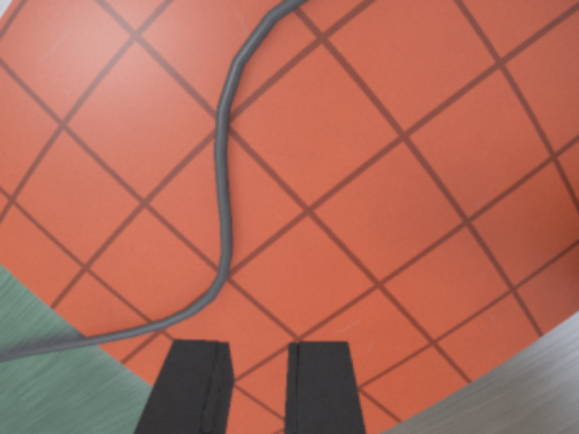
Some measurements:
Which is nearest the camera out of the point at (112, 132) and the point at (185, 268)?
point at (112, 132)

In three-dimensional space, how far apart are the point at (400, 284) and the point at (273, 152)? I need it in m. Leave out the unit.
0.085

Tell me how far into the scene the point at (236, 383) sits, measured from the camera. I need it in m. Leave out the unit.
0.233

Please tell me the depth of the point at (273, 152) as seen from the camera. I need it in m. Leave out the unit.
0.176

How far from the camera would you say the point at (400, 284) is? I need it in m. Leave out the unit.
0.202

Taking depth into account, what's the distance between the point at (236, 383) and the point at (185, 268)? I need it in m. Leave out the unit.
0.077

